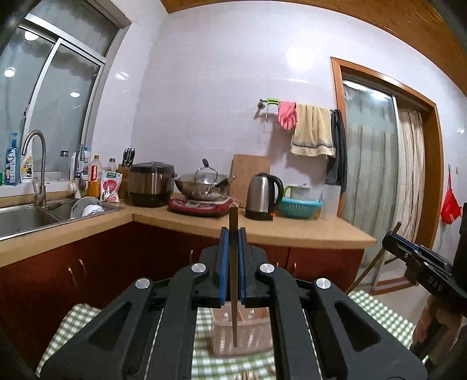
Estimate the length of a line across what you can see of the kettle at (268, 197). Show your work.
Real size ≈ 17.6 cm
Opposite edges: (247, 194), (281, 199)
Size in the image = √((281 − 247)² + (199 − 194)²) = 34 px
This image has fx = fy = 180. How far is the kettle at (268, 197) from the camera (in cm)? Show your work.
Distance = focal length × real size / size in the image = 180 × 17.6 / 34 = 93.2 cm
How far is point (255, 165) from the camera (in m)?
1.199
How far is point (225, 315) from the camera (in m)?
0.286
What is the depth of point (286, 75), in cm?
115.0
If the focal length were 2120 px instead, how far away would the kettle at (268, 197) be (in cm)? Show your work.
Distance = focal length × real size / size in the image = 2120 × 17.6 / 34 = 1097.4 cm
